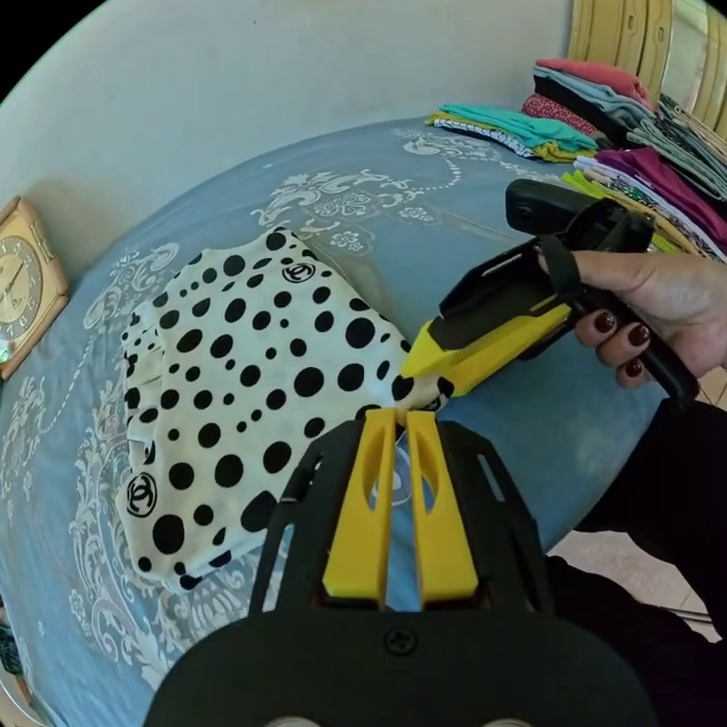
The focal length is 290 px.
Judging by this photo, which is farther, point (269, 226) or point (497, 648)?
point (269, 226)

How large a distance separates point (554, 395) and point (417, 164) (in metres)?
0.67

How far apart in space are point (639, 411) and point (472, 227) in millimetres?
384

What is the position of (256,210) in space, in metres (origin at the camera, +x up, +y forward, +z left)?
(0.346, 0.589, 0.241)

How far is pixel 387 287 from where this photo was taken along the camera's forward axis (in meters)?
0.38

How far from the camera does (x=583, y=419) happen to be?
24.4 cm

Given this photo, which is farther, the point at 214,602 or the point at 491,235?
the point at 491,235

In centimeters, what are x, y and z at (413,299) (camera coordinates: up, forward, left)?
(8.3, 36.5, -6.3)

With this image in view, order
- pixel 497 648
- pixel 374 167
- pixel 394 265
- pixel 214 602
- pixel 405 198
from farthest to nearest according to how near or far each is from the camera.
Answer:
pixel 374 167
pixel 405 198
pixel 394 265
pixel 214 602
pixel 497 648

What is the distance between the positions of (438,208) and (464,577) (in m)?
0.58

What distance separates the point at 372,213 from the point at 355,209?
41 mm

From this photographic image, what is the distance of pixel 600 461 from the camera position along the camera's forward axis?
0.22 meters

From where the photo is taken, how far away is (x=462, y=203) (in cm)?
51.1

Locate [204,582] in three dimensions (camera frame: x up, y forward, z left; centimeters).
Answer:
(-20.5, 20.9, 17.1)

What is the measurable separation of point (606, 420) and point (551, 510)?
0.418ft

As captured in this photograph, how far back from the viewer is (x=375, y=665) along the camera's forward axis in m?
0.03

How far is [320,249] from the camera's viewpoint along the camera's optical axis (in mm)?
455

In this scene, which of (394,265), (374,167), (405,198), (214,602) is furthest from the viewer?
(374,167)

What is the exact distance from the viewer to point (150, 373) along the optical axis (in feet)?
1.05

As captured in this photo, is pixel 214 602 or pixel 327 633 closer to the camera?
pixel 327 633

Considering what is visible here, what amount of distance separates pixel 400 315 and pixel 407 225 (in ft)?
0.71

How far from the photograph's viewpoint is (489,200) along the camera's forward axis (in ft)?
1.69

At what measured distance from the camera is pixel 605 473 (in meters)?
0.21
